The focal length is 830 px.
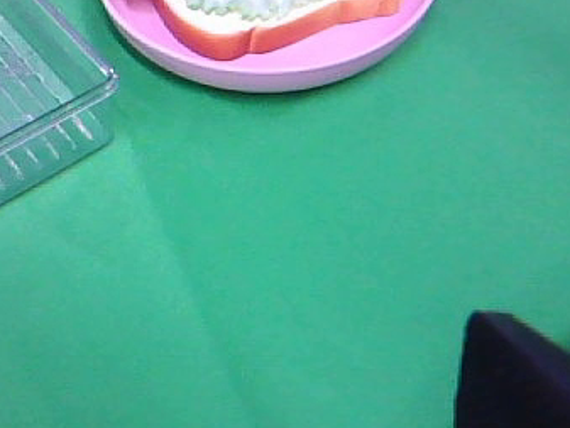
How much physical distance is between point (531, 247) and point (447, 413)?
0.100 metres

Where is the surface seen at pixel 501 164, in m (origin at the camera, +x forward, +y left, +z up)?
(0.459, -0.114, 0.027)

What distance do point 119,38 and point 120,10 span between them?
16 millimetres

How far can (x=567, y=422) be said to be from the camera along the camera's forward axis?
96mm

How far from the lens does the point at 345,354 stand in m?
0.391

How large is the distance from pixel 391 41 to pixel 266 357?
19.5 cm

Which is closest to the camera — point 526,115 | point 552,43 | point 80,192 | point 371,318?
point 371,318

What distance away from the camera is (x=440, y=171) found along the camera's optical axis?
1.487 feet

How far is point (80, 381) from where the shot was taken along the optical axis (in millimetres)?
375

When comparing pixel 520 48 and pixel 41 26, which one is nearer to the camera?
pixel 41 26

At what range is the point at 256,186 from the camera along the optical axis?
441 millimetres

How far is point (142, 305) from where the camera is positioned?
39.8cm

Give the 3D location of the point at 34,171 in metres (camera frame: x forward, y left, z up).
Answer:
(0.426, 0.131, 0.022)

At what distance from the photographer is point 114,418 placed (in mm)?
367

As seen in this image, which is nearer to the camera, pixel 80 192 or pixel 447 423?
pixel 447 423

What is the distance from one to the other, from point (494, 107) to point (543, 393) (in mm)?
400

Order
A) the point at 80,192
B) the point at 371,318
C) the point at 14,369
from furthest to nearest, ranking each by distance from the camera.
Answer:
1. the point at 80,192
2. the point at 371,318
3. the point at 14,369

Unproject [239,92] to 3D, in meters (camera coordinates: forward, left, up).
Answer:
(0.478, 0.026, 0.070)

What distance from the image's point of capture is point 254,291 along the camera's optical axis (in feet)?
1.333

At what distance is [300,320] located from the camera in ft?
1.311

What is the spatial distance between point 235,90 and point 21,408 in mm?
206

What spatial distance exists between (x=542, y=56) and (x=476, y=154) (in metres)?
0.089
